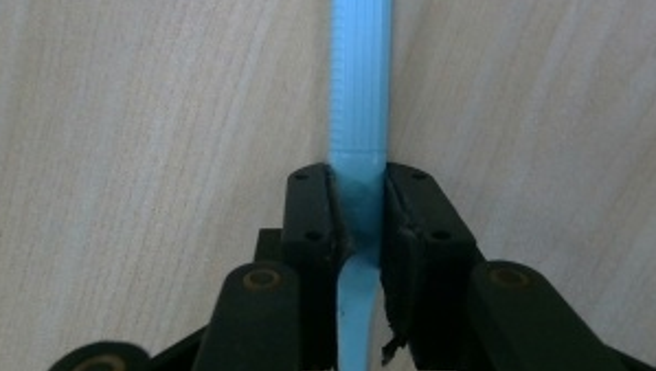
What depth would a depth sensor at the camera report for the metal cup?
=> This image doesn't seem to have a metal cup in it.
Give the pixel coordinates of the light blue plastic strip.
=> (363, 49)
